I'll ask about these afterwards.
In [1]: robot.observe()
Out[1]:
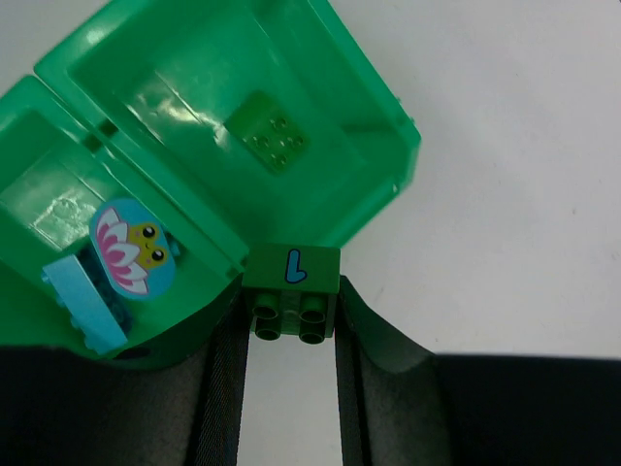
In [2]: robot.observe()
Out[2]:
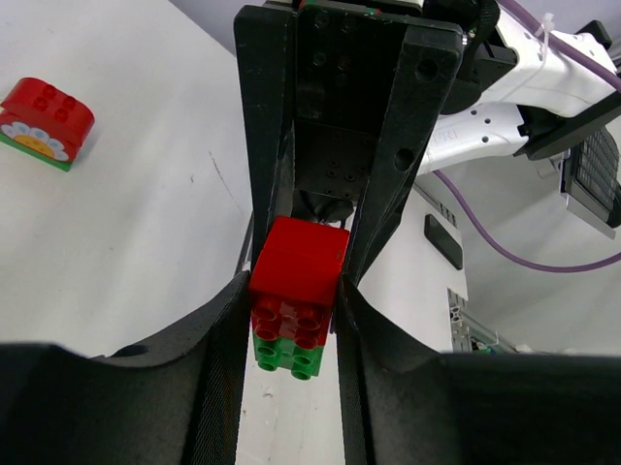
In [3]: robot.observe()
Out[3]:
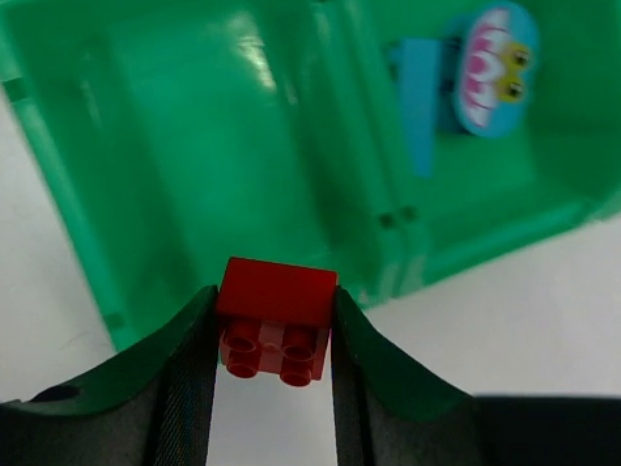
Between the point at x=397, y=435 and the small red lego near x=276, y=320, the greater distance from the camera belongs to the small red lego near x=276, y=320.
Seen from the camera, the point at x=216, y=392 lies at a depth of 29 centimetres.
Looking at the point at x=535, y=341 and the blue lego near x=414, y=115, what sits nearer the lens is the blue lego near x=414, y=115.
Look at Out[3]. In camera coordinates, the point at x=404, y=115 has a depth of 24 centimetres.
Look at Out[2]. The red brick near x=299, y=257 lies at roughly 14 centimetres from the camera.
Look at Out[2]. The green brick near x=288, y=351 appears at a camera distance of 16 centimetres.
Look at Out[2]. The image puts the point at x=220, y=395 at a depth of 9 centimetres.
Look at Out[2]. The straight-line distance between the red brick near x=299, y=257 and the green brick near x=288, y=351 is 4 centimetres.
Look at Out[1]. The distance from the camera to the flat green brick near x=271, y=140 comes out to 24 centimetres.
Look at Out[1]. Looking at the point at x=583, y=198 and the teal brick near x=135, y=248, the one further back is the point at x=583, y=198.
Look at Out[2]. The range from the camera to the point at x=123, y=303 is 36 centimetres.
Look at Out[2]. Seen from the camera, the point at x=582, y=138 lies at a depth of 41 centimetres.
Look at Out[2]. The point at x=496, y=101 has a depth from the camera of 34 centimetres.
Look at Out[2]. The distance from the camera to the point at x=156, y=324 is 38 centimetres.
